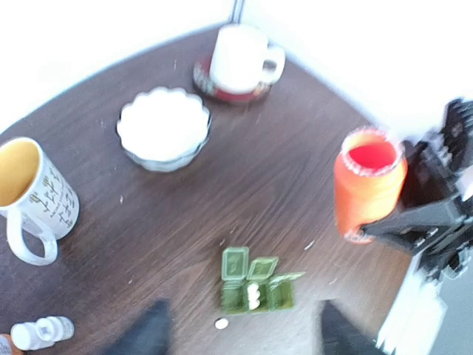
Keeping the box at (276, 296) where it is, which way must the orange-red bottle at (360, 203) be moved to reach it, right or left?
left

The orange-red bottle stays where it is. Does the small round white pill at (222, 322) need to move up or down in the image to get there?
up

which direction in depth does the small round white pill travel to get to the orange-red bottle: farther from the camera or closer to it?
closer

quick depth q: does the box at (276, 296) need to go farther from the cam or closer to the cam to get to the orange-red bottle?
closer

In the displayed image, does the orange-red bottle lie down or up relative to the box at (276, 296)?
up

